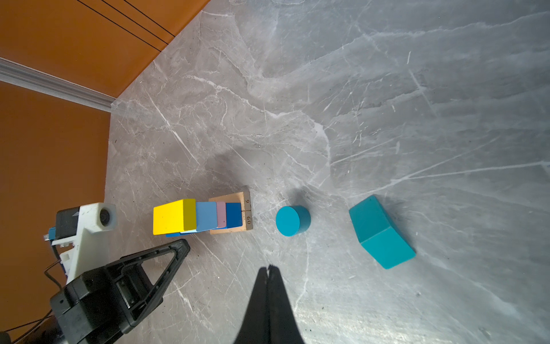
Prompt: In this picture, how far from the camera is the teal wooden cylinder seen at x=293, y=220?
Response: 21 centimetres

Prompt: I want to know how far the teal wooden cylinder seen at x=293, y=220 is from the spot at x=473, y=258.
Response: 14 centimetres

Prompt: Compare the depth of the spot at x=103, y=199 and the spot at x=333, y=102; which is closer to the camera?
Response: the spot at x=333, y=102

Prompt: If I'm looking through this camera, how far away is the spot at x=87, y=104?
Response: 67 centimetres

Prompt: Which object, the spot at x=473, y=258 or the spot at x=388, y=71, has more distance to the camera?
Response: the spot at x=388, y=71

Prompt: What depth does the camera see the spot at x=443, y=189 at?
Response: 16 centimetres

